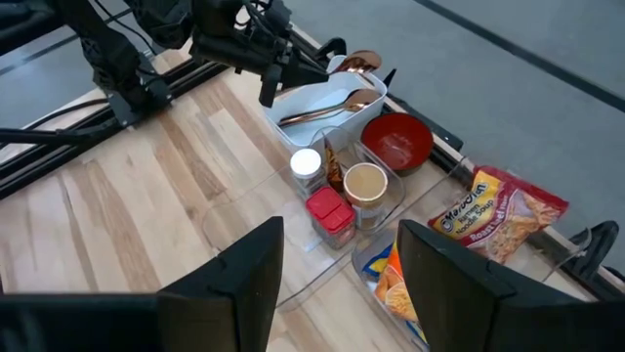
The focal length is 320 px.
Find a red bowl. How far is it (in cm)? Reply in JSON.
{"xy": [397, 138], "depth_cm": 54.4}
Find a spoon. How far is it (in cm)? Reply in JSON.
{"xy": [361, 97], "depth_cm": 56.0}
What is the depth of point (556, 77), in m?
1.70
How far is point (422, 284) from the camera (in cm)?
8.7
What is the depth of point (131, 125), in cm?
68.2
